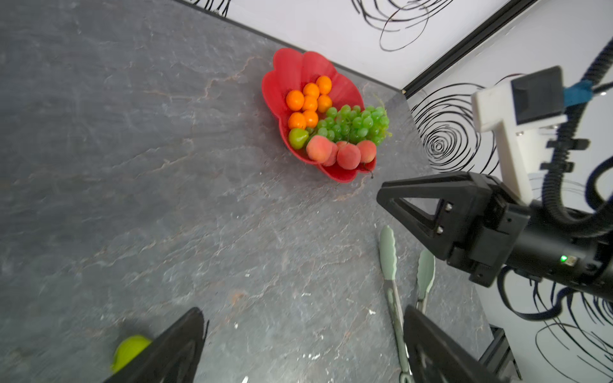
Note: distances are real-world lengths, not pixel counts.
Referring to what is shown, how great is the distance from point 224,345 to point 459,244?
0.257 meters

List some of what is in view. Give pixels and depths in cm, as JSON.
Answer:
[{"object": "glossy red flower-shaped plastic bowl", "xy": [291, 69], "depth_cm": 39.1}, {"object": "grey stone-patterned tabletop", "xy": [132, 166], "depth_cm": 24.4}]

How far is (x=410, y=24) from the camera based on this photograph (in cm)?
53.8

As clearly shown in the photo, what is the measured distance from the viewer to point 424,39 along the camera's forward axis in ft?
1.922

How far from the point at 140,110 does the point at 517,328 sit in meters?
0.921

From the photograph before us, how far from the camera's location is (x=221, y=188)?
29.1cm

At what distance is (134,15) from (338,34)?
40.5cm

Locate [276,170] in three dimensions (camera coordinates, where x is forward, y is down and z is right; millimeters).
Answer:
(349, -36, -45)

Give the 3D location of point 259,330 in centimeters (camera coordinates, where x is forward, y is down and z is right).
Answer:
(26.2, 15.6, -5.5)

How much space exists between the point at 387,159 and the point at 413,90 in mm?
353

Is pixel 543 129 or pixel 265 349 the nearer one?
pixel 543 129

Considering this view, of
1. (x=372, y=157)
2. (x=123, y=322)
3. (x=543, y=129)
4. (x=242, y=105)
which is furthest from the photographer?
(x=372, y=157)

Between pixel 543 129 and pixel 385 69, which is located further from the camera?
pixel 385 69

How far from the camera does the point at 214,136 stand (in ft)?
1.012

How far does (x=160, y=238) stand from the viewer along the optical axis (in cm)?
23.7

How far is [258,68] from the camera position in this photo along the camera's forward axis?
15.55 inches

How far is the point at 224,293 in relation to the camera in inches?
10.01

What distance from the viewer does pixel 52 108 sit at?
222 mm
